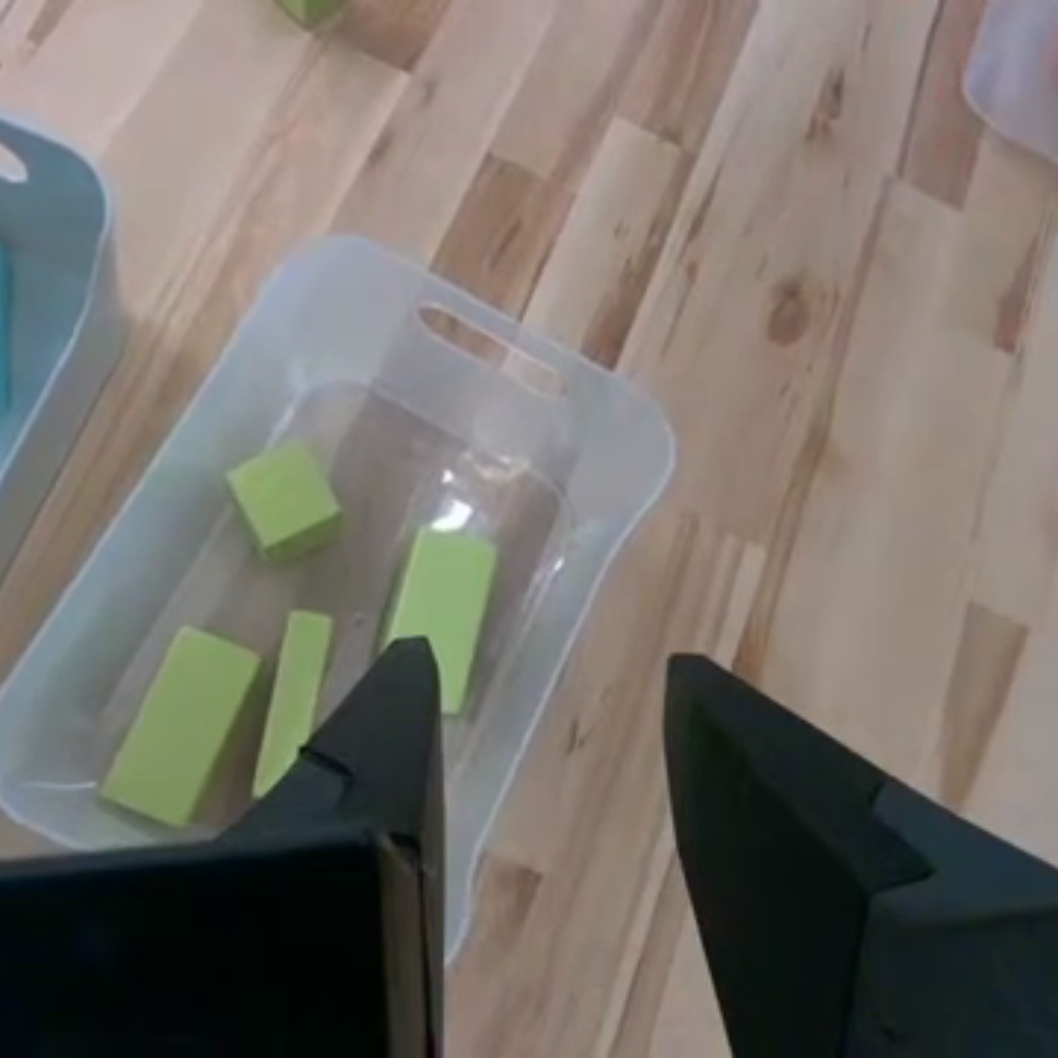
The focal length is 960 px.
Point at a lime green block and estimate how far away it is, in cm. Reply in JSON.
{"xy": [171, 750], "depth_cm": 31.1}
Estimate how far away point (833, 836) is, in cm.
6.3
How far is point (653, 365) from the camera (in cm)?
41.1
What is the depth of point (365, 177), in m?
0.402
